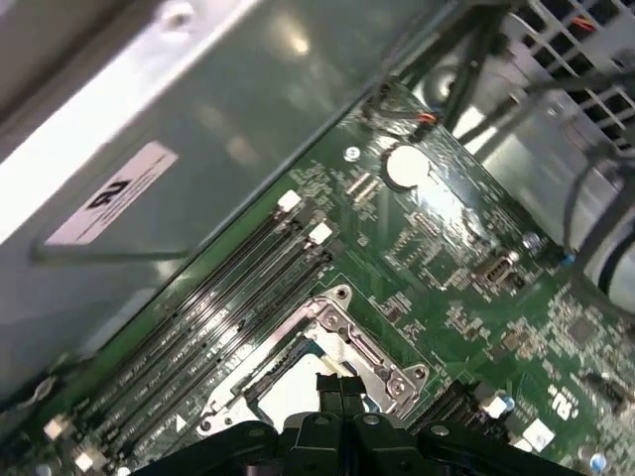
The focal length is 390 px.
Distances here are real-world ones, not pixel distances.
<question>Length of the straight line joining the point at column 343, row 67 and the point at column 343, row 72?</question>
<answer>6 mm</answer>
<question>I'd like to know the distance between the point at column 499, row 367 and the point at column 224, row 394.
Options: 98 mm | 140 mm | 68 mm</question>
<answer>140 mm</answer>
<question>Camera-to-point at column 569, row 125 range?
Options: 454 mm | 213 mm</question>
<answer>213 mm</answer>
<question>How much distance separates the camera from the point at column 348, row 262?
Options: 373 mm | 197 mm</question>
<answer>197 mm</answer>
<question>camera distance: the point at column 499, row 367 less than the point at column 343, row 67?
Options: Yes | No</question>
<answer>No</answer>
